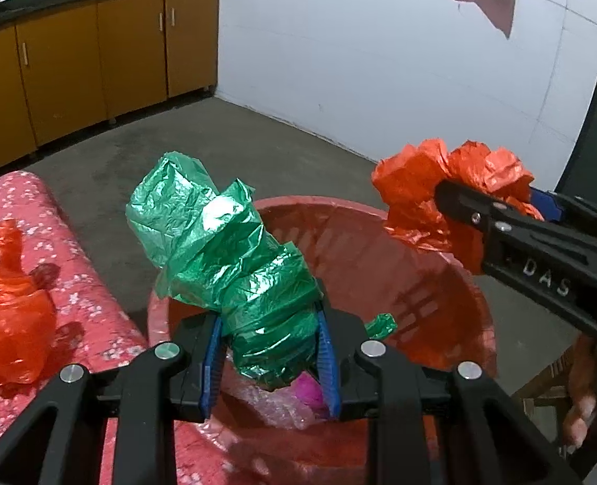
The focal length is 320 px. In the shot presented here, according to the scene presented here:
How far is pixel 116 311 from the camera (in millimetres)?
223

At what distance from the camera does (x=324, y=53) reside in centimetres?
128.9

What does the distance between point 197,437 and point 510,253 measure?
182mm

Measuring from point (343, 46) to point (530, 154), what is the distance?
2.974 feet

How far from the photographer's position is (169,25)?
1331 mm

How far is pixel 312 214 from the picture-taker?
1.121 ft

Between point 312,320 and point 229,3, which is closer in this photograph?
point 312,320

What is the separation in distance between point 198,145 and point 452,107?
1.133m

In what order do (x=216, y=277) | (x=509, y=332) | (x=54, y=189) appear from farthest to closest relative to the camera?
(x=54, y=189) > (x=509, y=332) > (x=216, y=277)

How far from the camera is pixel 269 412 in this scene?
0.880 ft

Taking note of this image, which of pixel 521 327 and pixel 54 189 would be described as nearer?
pixel 521 327

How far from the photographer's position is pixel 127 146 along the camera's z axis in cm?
133.5

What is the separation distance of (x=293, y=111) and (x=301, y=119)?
66 millimetres

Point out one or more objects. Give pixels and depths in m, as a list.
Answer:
- red basin (444, 286): 0.295 m
- crumpled green plastic bag (230, 265): 0.094 m
- red flowered tablecloth (89, 302): 0.211 m

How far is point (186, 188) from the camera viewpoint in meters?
0.096

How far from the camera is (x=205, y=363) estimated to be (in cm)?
7.6

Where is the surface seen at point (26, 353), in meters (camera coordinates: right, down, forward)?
(-0.163, 0.075, 0.137)

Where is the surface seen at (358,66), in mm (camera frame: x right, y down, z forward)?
(275, -747, 1227)
